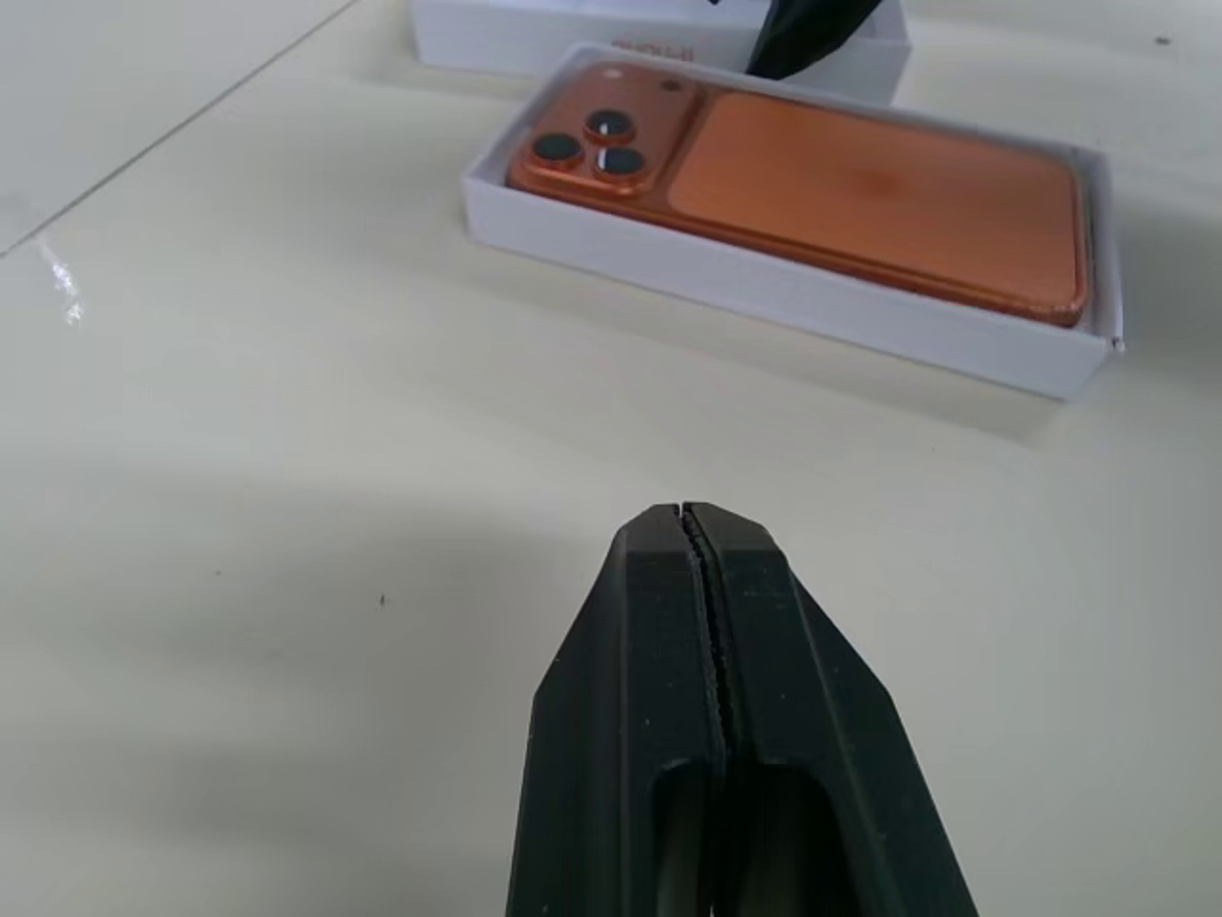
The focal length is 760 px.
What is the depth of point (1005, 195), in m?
0.214
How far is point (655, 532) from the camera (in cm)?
8.3
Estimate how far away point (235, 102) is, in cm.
27.0
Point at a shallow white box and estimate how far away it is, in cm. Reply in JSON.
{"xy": [764, 289], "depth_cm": 20.5}
